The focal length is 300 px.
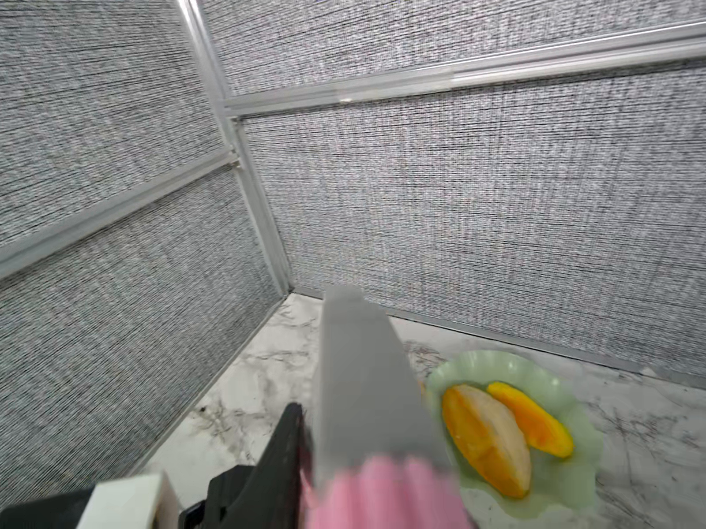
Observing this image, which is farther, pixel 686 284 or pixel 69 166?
pixel 69 166

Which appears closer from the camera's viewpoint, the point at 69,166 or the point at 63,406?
the point at 69,166

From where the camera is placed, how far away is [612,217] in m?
0.41

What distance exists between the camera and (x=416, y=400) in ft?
0.28

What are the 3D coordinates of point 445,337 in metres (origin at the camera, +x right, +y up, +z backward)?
(0.198, -0.145, -0.644)

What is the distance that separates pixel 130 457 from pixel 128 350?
20.4cm

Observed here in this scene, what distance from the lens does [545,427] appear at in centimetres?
43.2

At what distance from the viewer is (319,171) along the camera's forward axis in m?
0.63

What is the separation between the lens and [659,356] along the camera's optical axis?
0.48m

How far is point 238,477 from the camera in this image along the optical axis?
0.540 feet

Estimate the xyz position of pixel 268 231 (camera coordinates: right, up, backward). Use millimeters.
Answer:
(-228, 84, -791)

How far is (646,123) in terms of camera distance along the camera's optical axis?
34.9 centimetres

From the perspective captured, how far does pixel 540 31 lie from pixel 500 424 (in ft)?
1.52

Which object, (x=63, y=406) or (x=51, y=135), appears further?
(x=63, y=406)

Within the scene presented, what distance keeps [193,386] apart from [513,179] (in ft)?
2.48

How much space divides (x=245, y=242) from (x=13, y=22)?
1.593 feet

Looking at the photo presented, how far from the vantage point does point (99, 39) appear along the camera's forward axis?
1.501ft
